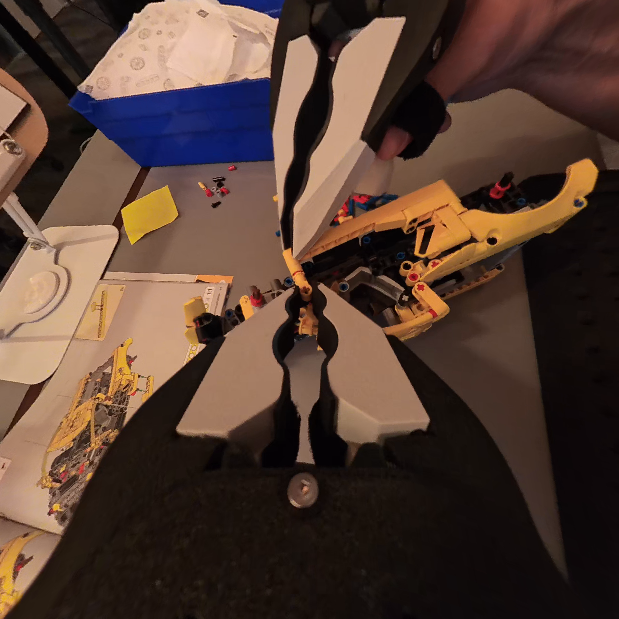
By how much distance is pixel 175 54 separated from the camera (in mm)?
318

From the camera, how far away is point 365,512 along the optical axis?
0.047m

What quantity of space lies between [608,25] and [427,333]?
204 mm

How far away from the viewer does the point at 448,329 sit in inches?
9.21

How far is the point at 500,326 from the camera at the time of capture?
0.742 ft

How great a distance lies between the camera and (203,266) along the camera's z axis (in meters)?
0.320

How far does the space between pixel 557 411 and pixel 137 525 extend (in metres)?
0.257

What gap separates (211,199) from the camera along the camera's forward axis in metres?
0.362

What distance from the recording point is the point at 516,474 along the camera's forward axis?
18.8 centimetres

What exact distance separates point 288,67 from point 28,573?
38.7 centimetres

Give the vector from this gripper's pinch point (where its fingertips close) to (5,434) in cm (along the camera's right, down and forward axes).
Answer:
(-33.7, 15.3, 13.6)

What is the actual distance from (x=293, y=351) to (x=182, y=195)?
29.4 cm

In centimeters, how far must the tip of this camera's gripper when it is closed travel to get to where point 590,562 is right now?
23.7

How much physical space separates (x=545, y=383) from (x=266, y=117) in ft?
1.238

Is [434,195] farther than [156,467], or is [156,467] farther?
[434,195]

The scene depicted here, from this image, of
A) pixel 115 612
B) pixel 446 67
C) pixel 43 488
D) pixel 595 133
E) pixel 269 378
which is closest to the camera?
pixel 115 612

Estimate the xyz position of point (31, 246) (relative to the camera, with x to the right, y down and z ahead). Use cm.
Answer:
(-38.7, -8.8, 36.2)

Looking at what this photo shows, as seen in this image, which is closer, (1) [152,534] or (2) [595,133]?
(1) [152,534]

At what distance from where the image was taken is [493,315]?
23.0 cm

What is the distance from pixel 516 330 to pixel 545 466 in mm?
102

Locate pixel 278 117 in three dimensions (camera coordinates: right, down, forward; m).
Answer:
(-0.017, -0.101, 0.137)

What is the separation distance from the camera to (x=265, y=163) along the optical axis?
1.202ft

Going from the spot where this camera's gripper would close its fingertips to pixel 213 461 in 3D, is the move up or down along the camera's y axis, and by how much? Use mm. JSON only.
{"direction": "down", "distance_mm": 49}

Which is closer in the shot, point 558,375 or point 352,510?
point 352,510

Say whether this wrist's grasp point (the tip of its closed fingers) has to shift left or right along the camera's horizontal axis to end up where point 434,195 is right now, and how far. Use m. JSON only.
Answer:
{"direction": "right", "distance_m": 0.072}

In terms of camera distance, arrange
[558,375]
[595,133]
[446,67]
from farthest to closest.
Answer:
[595,133] → [558,375] → [446,67]

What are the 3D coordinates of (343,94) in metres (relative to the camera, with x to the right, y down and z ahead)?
(0.015, -0.092, 0.111)
